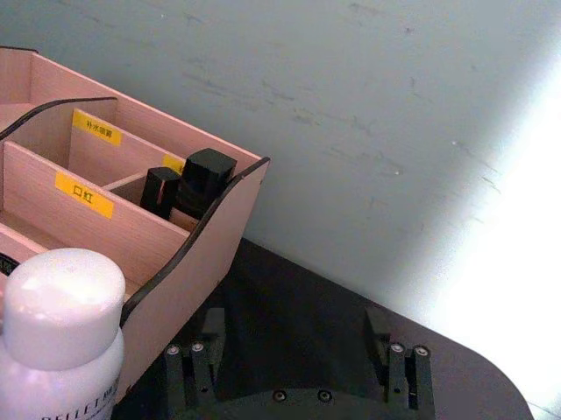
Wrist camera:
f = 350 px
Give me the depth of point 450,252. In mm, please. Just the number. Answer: 395
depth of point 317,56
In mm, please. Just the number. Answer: 361
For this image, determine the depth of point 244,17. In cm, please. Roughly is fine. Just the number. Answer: 37
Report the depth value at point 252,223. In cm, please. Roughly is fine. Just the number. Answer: 46
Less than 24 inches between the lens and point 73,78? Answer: yep
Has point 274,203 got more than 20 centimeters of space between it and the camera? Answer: yep
